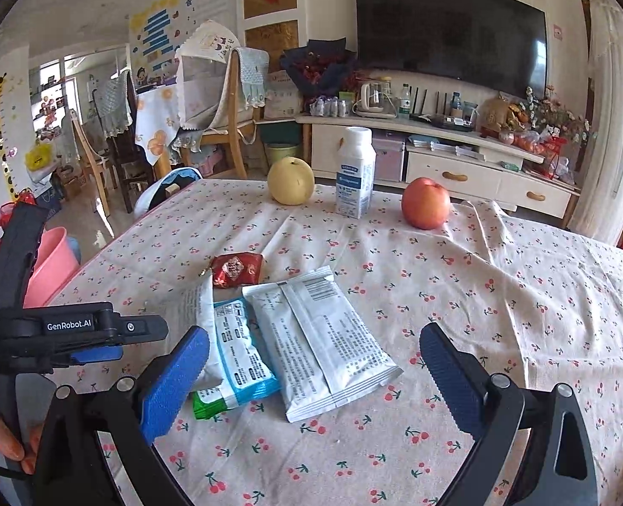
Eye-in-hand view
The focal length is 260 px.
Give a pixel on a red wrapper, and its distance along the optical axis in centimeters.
[237, 269], 28.2 centimetres

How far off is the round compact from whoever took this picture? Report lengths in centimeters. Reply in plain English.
No round compact in view, so I can't say.

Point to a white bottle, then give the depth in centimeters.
[354, 172], 35.7 centimetres

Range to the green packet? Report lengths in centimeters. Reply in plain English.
Roughly 16.4 centimetres from the viewpoint.

